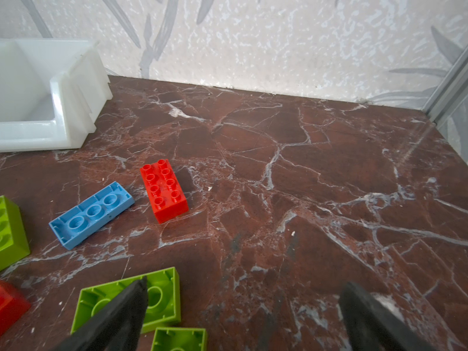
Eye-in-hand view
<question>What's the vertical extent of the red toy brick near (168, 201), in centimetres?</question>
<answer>I'd say 2.3 cm.</answer>
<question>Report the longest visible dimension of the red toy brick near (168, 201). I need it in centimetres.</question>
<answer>I make the red toy brick near (168, 201) about 6.4 cm.</answer>
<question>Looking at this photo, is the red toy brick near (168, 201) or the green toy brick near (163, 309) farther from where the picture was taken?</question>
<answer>The red toy brick is the farther one.</answer>
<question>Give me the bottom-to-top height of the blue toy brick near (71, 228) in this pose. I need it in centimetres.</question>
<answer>I'd say 1.5 cm.</answer>
